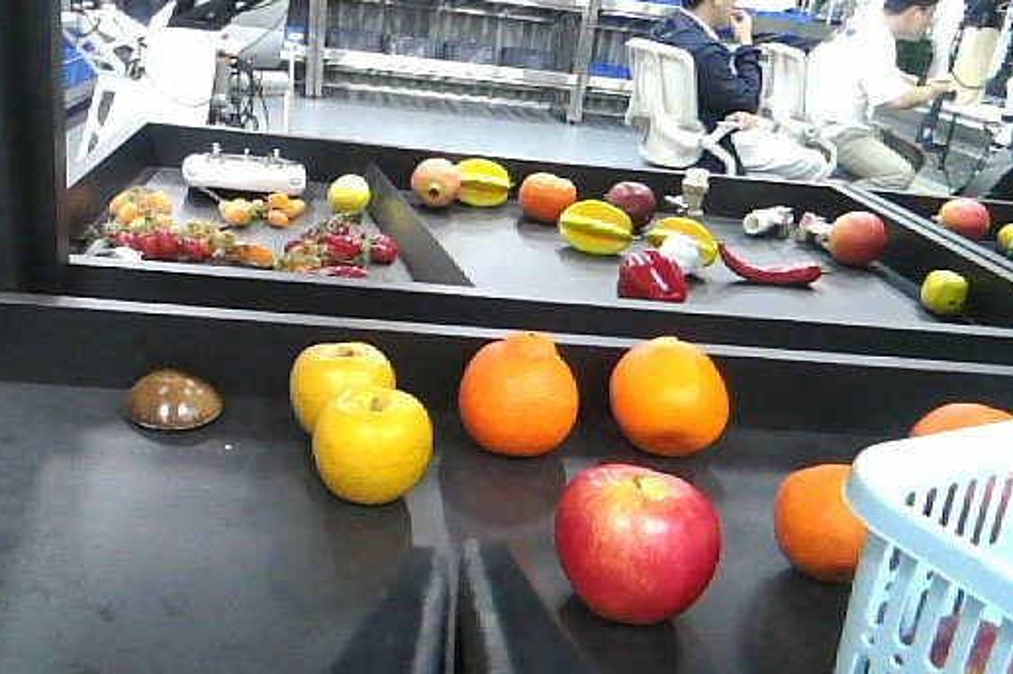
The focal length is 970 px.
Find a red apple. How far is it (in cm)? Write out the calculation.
Position in the image: (635, 529)
Endpoints: (554, 525), (716, 566)
Apparent span = sqrt((716 - 554)**2 + (566 - 525)**2) = 167 px
True span ~ 9.6 cm
Depth = focal length * true span / apparent span = 970 * 9.6 / 167 = 55.8 cm
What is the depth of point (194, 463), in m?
0.701
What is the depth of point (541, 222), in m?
1.501
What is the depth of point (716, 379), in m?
0.783
